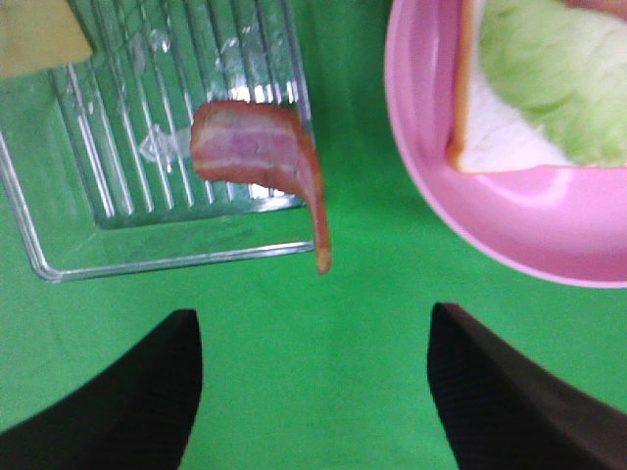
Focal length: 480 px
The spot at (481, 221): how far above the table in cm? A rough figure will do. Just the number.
2
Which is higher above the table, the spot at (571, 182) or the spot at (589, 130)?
spot at (589, 130)
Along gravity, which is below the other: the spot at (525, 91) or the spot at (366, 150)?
spot at (366, 150)
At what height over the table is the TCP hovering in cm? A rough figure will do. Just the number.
14
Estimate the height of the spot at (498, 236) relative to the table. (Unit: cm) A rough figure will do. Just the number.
2
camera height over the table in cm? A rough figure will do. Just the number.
25
